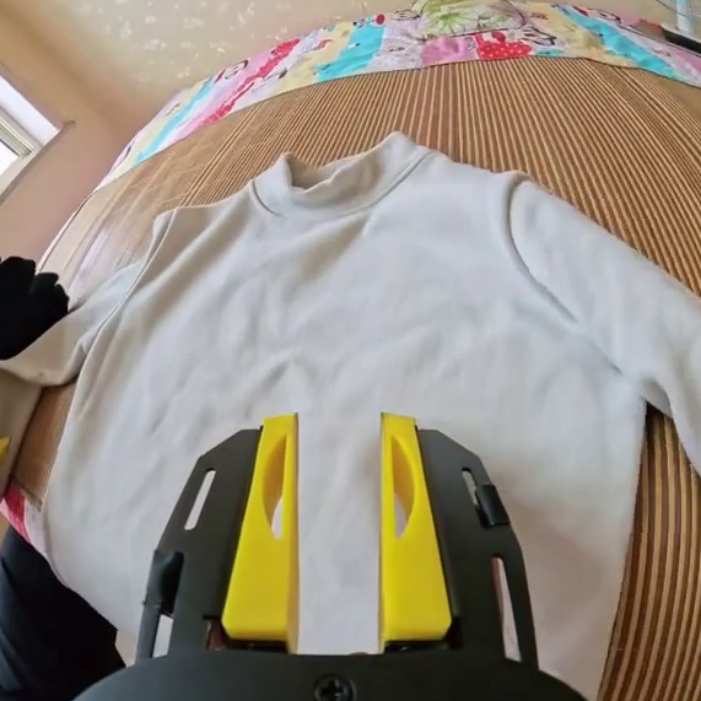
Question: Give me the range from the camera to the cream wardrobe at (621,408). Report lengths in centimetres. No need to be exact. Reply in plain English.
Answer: I can't tell, because I don't see any cream wardrobe.

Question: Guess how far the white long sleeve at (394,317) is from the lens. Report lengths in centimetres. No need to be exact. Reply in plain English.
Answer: Measured from the camera, the white long sleeve at (394,317) is 23 centimeters away.

